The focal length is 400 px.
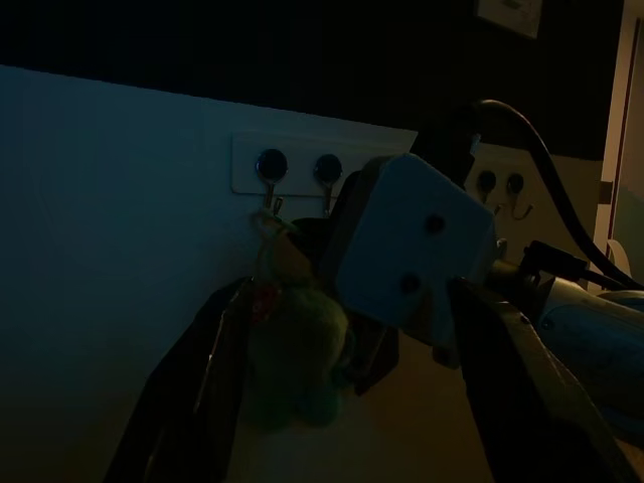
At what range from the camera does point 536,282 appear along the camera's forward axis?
17.6 centimetres

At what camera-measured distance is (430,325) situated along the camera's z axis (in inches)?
5.27

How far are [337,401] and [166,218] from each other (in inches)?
5.98

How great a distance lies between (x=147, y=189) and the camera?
217 millimetres

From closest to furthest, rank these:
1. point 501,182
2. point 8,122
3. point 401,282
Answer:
point 401,282 → point 8,122 → point 501,182

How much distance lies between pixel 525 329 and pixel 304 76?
23.6cm

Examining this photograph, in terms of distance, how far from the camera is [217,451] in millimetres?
74

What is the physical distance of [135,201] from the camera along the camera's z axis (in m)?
0.214

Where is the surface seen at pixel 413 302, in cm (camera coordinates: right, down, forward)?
(2.9, 1.9, 13.0)

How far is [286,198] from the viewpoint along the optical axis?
26.5 cm

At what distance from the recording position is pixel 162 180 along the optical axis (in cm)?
22.1

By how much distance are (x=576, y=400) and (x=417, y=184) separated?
0.076 meters

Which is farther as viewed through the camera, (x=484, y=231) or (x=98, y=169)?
(x=98, y=169)

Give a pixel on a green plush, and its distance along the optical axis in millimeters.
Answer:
(297, 352), 235 millimeters

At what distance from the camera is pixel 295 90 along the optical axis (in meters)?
0.266

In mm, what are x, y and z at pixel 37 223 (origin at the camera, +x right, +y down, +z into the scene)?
(-138, -9, 191)

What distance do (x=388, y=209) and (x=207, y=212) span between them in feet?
0.470

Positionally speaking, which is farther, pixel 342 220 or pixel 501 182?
pixel 501 182
